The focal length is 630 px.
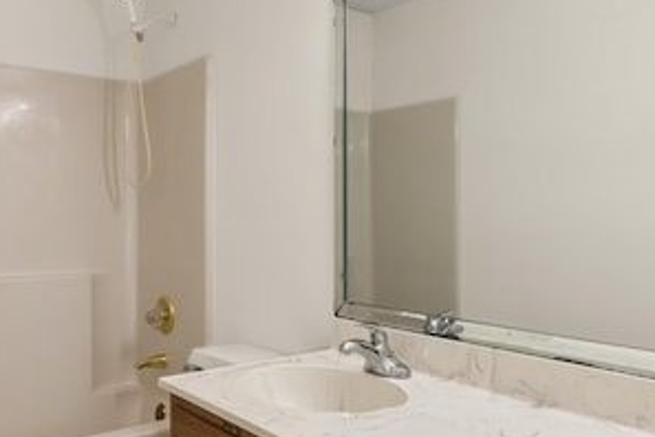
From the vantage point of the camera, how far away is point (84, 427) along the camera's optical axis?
273cm

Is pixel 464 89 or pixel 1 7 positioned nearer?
pixel 464 89

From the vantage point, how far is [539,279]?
52.2 inches

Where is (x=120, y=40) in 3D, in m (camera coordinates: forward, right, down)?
(2.89, -0.91, -0.79)

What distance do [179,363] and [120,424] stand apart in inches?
19.4

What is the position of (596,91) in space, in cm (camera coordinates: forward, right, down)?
(122, 54, -25)

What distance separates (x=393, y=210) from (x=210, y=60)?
3.61ft

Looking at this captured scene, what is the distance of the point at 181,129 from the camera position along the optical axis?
102 inches

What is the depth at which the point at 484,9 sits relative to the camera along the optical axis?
4.76ft

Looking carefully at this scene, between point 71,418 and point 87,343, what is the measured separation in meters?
0.30

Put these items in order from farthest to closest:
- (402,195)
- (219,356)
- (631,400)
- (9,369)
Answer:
(9,369) → (219,356) → (402,195) → (631,400)

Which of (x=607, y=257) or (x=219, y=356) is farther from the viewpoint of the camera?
(x=219, y=356)

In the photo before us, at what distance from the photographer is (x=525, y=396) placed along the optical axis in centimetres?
130

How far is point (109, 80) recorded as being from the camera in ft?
9.47

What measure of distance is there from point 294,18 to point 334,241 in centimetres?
72

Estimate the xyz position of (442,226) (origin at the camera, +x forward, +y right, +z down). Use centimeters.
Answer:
(157, 29, 2)

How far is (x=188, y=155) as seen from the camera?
2.55 metres

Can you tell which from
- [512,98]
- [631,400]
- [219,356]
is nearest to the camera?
[631,400]

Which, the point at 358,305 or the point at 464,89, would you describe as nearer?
the point at 464,89

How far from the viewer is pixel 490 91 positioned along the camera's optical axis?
1.43m

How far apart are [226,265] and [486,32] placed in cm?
129

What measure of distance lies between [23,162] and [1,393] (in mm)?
913

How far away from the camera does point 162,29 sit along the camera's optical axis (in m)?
2.78
